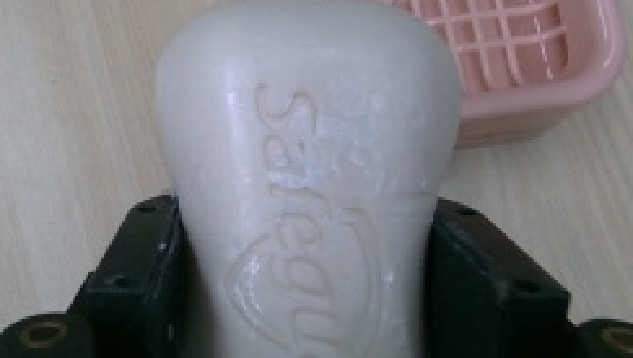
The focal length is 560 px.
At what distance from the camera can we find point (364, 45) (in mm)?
72

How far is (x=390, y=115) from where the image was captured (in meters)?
0.071

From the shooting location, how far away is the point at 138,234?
0.077 m

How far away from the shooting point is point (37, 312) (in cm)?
16.3

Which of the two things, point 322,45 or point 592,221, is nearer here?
point 322,45

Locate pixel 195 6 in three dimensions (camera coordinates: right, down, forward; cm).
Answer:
(-4.1, -5.8, 18.8)

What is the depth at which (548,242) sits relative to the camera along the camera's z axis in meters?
0.191

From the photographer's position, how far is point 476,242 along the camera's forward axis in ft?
0.251

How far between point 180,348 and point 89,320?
1.6 cm

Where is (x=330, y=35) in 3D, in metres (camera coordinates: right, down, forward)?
(0.002, -0.018, 0.072)

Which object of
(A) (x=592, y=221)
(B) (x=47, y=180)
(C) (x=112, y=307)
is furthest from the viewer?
(A) (x=592, y=221)

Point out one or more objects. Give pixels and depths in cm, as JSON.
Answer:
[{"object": "dish", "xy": [457, 1], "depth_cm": 18.4}, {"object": "soap bar", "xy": [304, 260], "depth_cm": 6.8}]

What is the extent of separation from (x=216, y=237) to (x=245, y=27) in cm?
2.7

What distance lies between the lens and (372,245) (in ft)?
0.229

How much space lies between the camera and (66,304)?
0.164 metres

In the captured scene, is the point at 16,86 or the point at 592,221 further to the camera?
the point at 592,221
